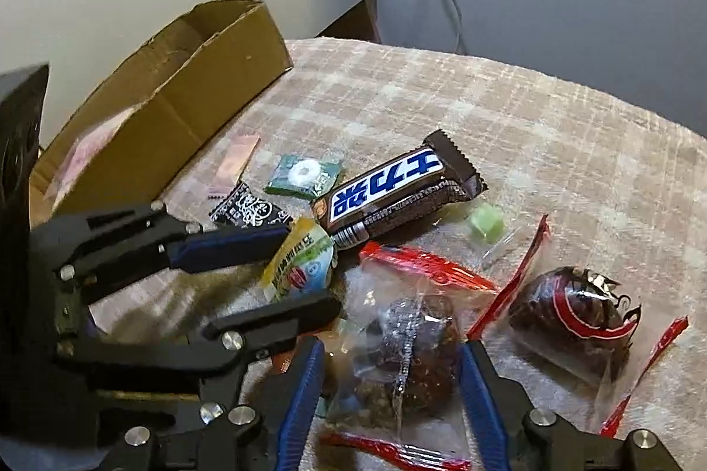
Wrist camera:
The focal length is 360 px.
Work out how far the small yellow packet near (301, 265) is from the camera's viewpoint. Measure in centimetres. 14.5 centimetres
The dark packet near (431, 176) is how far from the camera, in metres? 0.149 metres
